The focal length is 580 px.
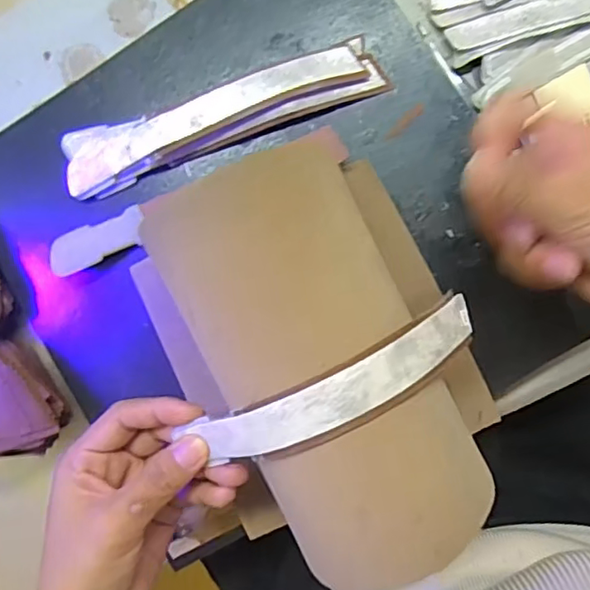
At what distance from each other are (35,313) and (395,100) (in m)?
0.268

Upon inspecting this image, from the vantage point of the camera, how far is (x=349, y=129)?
1.154 feet

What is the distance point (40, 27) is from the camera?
0.390 m

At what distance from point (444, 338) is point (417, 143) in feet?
0.479

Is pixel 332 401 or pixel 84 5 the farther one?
pixel 84 5

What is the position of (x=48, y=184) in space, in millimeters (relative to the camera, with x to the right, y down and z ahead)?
(-161, -72, 370)

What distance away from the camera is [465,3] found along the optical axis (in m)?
0.359

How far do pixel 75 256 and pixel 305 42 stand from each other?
192mm

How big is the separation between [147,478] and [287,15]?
0.280m

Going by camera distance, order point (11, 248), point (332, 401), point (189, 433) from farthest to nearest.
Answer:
1. point (11, 248)
2. point (189, 433)
3. point (332, 401)

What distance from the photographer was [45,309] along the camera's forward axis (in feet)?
1.232

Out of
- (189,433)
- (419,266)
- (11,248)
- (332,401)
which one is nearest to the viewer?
(332,401)

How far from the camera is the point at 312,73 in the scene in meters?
0.341

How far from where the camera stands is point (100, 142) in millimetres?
355

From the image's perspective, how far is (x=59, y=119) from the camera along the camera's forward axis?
0.367 m

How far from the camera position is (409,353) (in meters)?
0.240

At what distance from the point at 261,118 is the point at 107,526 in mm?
238

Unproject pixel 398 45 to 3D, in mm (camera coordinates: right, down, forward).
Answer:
(62, -150, 349)

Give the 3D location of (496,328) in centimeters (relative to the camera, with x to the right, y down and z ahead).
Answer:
(11.8, 1.9, 34.2)

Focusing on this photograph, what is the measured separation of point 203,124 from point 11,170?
0.135m

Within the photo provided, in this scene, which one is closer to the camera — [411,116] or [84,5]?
[411,116]

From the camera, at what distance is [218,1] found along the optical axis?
0.360 m

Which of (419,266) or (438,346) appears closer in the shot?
(438,346)
